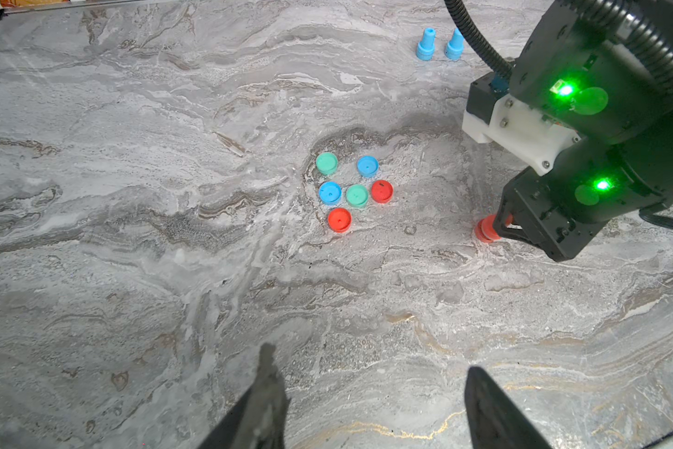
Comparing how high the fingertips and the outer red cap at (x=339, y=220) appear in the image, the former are lower.
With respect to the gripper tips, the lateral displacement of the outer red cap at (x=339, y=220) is 39 mm left.
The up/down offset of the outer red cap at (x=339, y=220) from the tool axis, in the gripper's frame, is 81 mm down.
